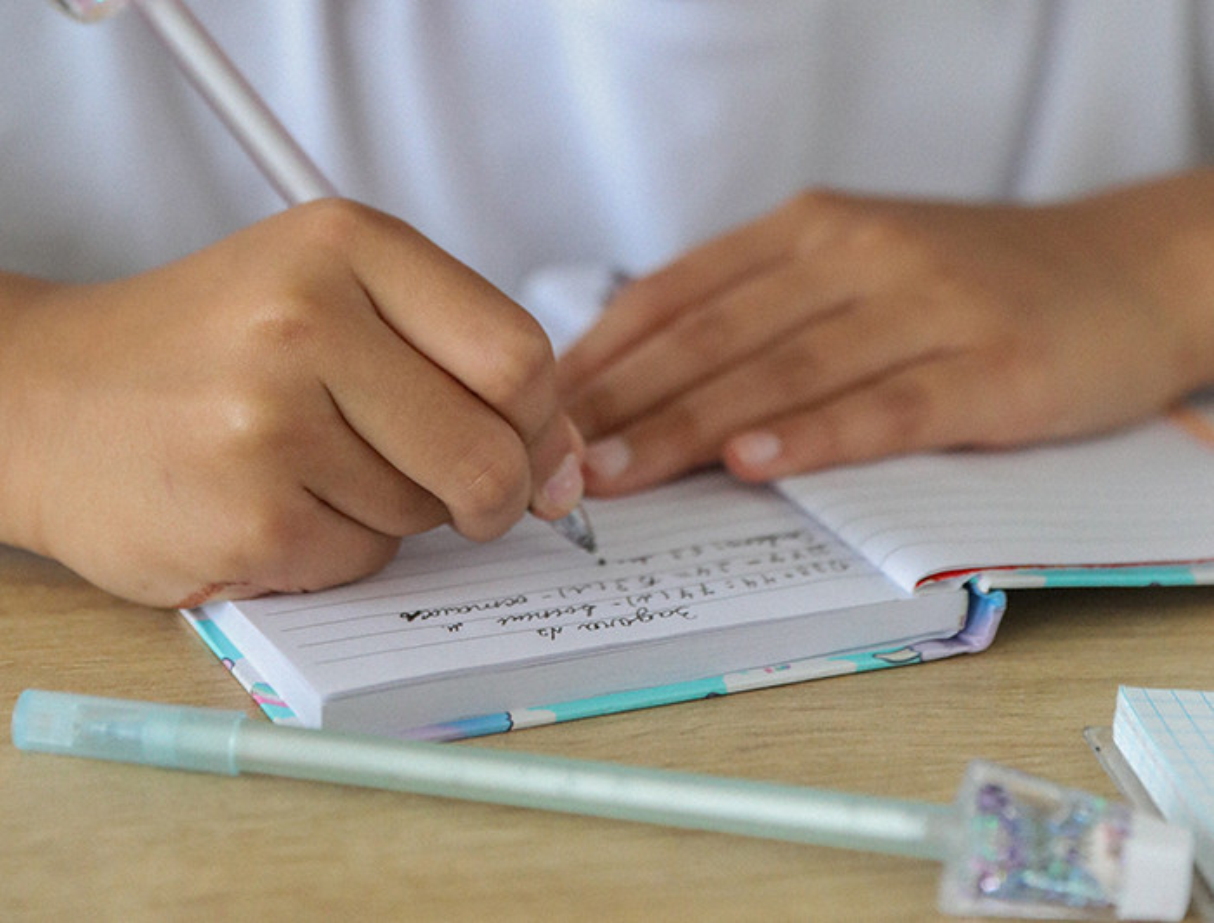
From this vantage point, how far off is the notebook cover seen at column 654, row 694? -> Approximately 35.0 cm.
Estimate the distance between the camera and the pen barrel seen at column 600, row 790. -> Approximately 30.9 cm.
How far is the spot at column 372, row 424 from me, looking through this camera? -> Approximately 35.8 cm.
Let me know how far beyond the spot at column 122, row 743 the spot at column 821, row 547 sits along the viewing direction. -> Approximately 7.9 cm.
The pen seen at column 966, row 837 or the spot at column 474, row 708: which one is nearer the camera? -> The pen seen at column 966, row 837.
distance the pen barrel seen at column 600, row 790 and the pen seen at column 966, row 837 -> Approximately 5.3 cm.
